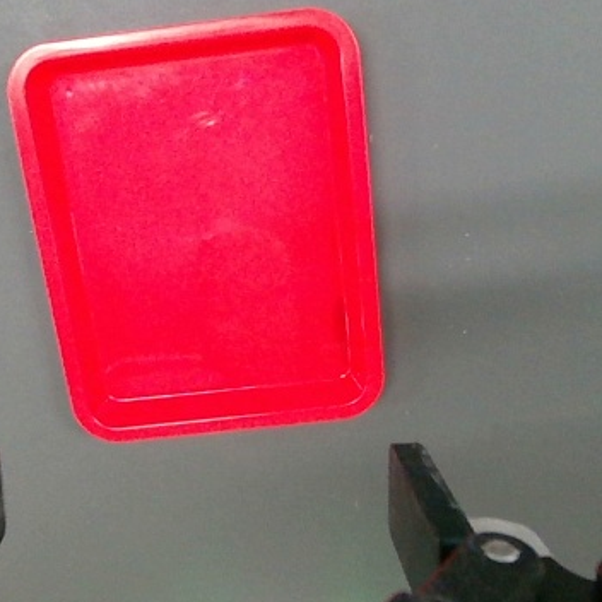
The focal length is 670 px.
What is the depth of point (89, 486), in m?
0.61
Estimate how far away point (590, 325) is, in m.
0.57
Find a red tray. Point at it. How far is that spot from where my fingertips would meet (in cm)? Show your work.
Where the fingertips would meet: at (198, 488), depth ≈ 16.4 cm
Red tray: at (194, 154), depth ≈ 53.3 cm
Ahead = object depth - fingertip depth = 53.3 - 16.4 = 36.9 cm
Right of the fingertips ≈ -2.6 cm
Down from the fingertips ≈ -12.9 cm
Straight-line distance = √(ahead² + right² + down²) = √(36.9² + (-2.6)² + (-12.9)²) = 39.2 cm
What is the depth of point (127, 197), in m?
0.54
